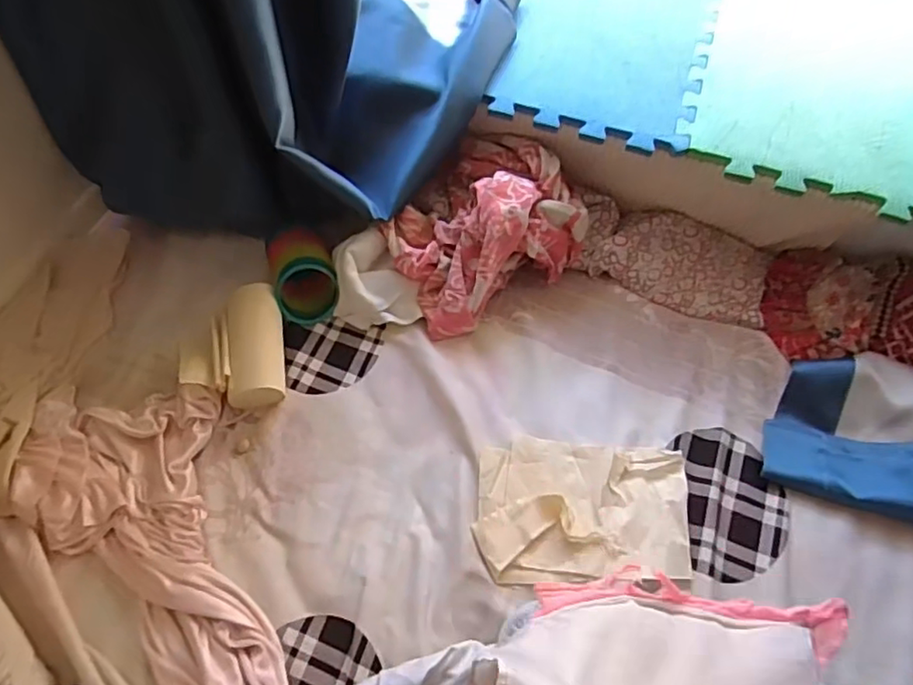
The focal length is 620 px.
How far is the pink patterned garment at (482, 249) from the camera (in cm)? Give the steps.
Endpoints: (394, 268), (560, 167)
Real size ≈ 27.6 cm
Size in the image = √((560 − 394)² + (268 − 167)²) = 194 px
Distance from the camera = focal length × real size ÷ size in the image = 620 × 27.6 ÷ 194 = 88.2 cm
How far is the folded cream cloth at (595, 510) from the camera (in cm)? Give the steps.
Endpoints: (472, 525), (688, 524)
Real size ≈ 26.2 cm
Size in the image = √((688 − 472)² + (525 − 524)²) = 216 px
Distance from the camera = focal length × real size ÷ size in the image = 620 × 26.2 ÷ 216 = 75.2 cm
